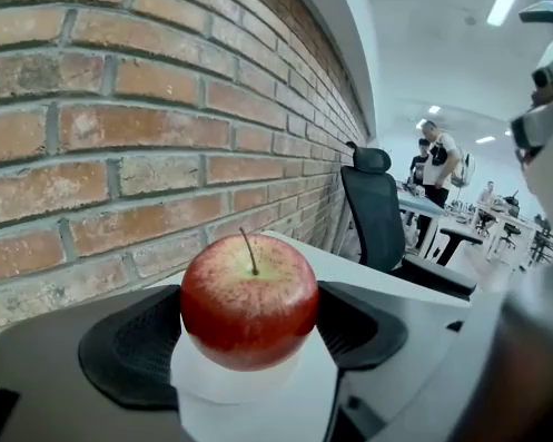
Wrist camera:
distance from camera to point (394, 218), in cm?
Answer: Approximately 86.2 cm
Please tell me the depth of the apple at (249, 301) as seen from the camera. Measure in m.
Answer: Approximately 0.060 m
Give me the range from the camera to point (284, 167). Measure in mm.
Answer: Approximately 414 mm
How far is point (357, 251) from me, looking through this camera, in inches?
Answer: Approximately 84.7 in
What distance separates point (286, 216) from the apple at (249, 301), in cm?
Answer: Approximately 44.4 cm
